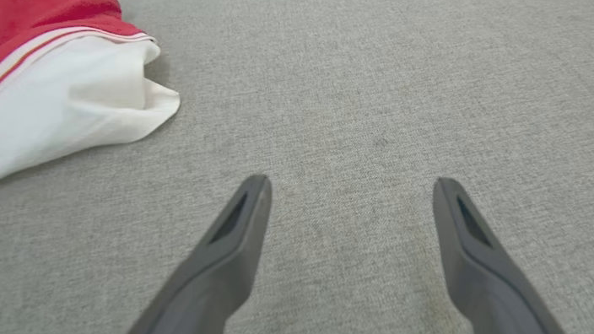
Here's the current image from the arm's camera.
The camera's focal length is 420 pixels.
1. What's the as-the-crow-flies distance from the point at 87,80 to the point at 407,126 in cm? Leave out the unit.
15
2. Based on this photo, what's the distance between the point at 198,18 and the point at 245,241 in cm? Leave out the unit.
25
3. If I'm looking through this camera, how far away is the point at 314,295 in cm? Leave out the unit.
14
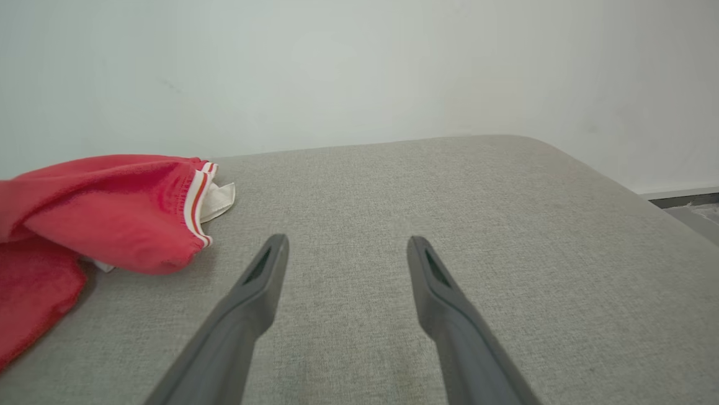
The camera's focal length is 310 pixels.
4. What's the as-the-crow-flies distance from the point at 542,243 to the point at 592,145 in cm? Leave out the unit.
66
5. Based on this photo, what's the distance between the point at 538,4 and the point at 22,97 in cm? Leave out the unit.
96
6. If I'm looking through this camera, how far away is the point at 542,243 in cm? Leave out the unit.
24
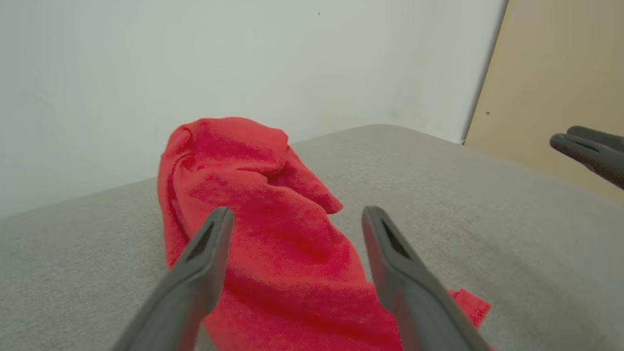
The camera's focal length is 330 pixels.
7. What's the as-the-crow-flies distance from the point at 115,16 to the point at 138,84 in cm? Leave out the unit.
10
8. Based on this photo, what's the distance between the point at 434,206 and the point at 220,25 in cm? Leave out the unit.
47
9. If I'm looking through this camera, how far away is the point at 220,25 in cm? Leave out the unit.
56
